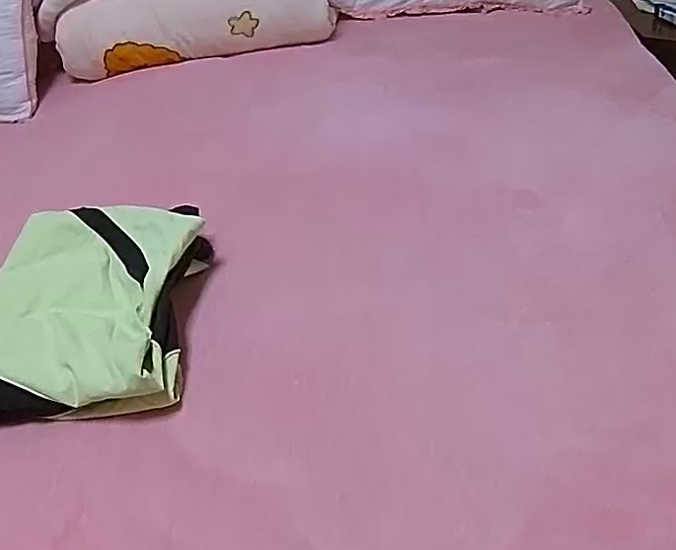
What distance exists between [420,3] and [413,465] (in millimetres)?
1220

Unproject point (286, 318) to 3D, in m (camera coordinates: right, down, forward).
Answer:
(-0.054, 0.046, 0.643)

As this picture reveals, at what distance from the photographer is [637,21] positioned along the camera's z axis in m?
1.47

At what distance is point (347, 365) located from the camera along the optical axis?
1.916ft

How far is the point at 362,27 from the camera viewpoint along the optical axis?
52.50 inches

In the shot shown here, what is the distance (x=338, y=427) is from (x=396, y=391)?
0.07 m

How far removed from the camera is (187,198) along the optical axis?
0.86 m

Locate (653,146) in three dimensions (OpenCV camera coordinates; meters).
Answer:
(0.504, -0.234, 0.880)

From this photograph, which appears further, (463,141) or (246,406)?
(463,141)

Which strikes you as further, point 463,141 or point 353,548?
point 463,141

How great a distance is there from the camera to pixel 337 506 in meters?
0.47

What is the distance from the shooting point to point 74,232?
70.1 cm

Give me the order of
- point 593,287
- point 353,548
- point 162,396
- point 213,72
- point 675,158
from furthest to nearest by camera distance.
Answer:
point 213,72
point 675,158
point 593,287
point 162,396
point 353,548

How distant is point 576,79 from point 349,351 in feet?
2.62

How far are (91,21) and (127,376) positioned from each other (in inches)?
40.38

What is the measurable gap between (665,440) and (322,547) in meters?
0.33

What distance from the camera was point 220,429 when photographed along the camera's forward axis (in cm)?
53.7

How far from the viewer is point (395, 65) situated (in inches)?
45.14

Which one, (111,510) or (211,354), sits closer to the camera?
(111,510)

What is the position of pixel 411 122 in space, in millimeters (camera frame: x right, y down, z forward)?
(116, -250, 959)

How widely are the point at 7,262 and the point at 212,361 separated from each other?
0.33 meters

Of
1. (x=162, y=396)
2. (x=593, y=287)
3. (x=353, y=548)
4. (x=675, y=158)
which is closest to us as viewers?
(x=353, y=548)

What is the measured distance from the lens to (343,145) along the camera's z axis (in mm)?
921
